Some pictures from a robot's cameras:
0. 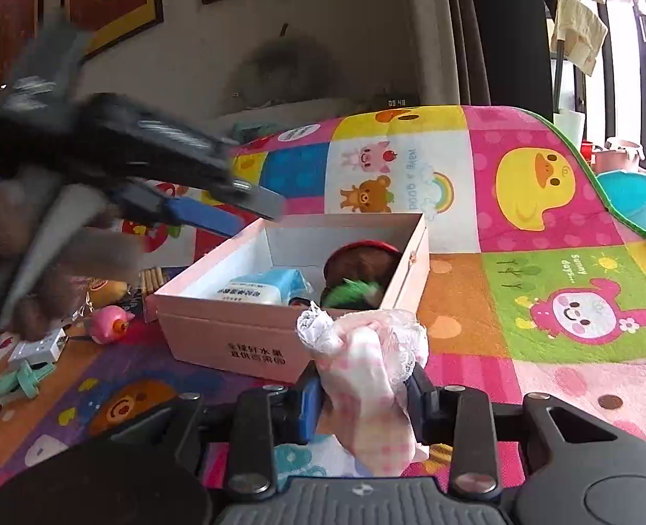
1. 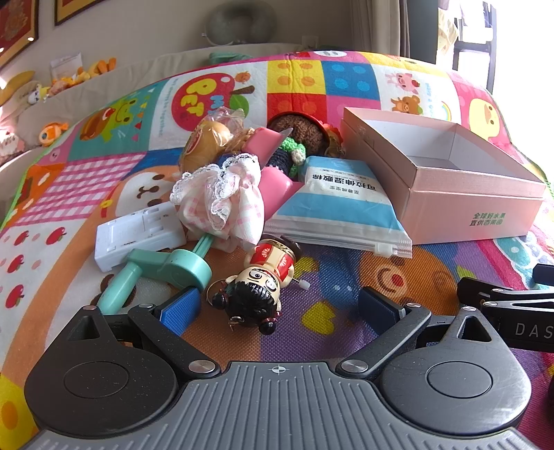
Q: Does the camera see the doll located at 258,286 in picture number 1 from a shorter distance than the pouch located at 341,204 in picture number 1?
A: Yes
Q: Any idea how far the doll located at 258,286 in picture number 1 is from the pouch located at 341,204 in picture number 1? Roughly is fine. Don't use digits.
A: Eight centimetres
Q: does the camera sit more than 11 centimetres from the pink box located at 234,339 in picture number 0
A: Yes
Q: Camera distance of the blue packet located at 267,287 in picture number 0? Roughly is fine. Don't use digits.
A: Thirty-three centimetres
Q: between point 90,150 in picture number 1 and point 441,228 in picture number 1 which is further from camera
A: Point 90,150 in picture number 1
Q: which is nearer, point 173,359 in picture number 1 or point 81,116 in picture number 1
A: Point 173,359 in picture number 1
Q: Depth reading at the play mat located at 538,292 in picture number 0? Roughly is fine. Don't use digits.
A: Thirty-five centimetres
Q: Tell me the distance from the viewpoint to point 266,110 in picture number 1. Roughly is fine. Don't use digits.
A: Thirty-eight centimetres
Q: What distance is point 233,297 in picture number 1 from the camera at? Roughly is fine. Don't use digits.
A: Twelve centimetres
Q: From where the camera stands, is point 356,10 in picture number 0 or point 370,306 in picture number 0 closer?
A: Point 370,306 in picture number 0
